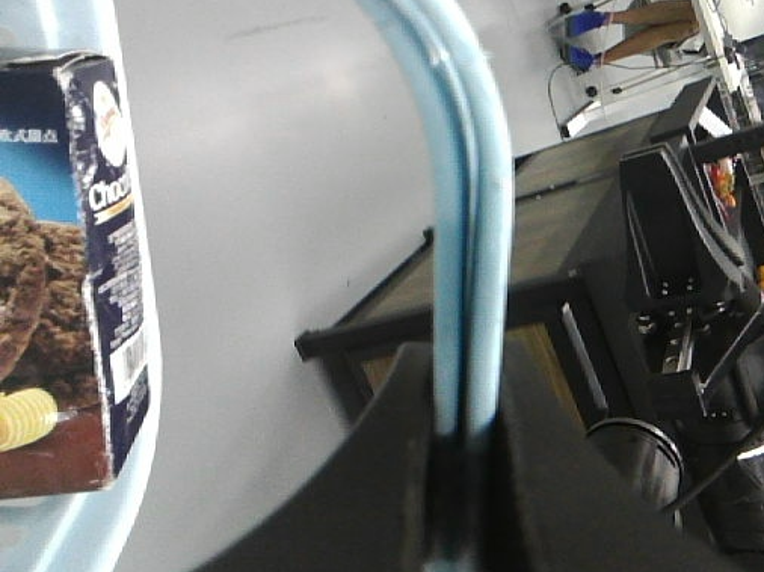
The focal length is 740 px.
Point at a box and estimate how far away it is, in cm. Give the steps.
Pixel: (76, 390)
Opposite edges: (74, 53), (74, 491)
Span in the image = 491 - 53 = 438 px
Actual span ≈ 12.0 cm
Distance = focal length × actual span / span in the image = 740 × 12.0 / 438 = 20.3 cm
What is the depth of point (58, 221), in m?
0.196
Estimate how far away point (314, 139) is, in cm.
178.2
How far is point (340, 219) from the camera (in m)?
1.779
